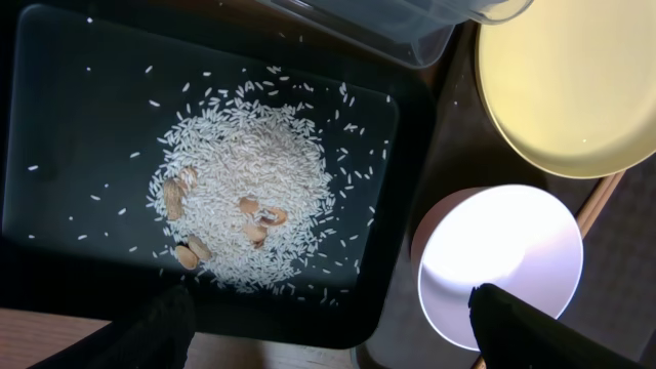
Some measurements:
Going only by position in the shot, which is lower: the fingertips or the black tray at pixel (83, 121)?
The fingertips
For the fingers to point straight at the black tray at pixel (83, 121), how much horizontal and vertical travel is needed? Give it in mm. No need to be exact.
Left: 160 millimetres, up: 15 millimetres
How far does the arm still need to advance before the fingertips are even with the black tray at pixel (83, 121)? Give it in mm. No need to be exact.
140 millimetres
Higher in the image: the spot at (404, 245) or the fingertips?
The spot at (404, 245)
